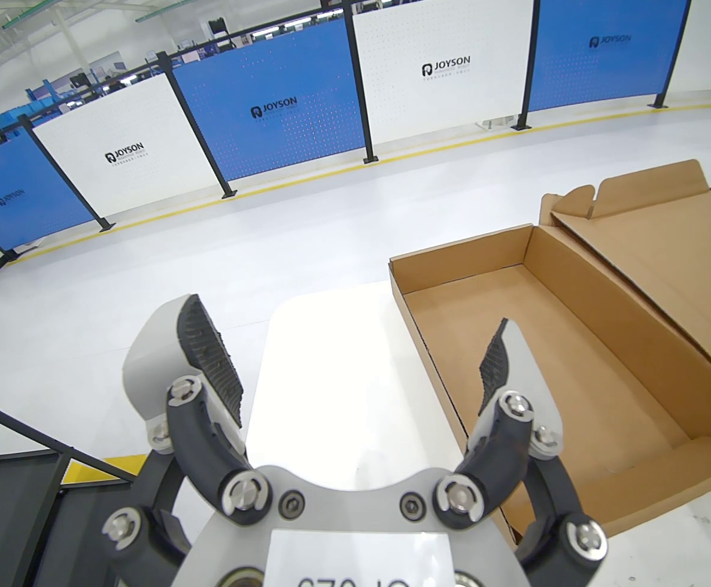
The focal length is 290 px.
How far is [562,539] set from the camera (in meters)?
0.06

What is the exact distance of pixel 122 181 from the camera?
2.49m

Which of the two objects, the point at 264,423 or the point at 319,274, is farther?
the point at 319,274

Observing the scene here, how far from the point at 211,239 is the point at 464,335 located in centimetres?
219.5

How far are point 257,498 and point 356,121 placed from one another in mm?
2790

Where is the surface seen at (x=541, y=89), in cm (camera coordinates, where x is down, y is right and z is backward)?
(-164.3, 150.2, -228.7)

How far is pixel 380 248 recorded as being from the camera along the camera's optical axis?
1686 millimetres

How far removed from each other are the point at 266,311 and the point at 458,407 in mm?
1323

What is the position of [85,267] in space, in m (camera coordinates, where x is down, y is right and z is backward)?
(-0.219, -2.201, -2.168)

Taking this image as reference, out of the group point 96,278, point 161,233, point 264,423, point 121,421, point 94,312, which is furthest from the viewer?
point 161,233

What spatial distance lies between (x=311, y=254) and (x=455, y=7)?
1919 millimetres

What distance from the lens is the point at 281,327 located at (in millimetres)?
412

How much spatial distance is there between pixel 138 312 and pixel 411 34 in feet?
8.44

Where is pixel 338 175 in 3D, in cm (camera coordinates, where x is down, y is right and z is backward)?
(-102.3, -14.9, -251.5)

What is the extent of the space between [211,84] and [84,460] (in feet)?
8.55

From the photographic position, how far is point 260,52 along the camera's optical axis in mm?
2050

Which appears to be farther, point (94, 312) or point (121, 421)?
point (94, 312)

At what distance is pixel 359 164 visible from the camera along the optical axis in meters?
2.62

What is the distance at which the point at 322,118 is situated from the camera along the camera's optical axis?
2.39 meters

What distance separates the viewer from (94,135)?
2.23 metres

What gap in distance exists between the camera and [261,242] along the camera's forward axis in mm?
1969

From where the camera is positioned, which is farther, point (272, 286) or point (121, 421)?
point (272, 286)

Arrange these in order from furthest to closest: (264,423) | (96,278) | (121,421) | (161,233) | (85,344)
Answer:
(161,233) > (96,278) > (85,344) > (121,421) > (264,423)
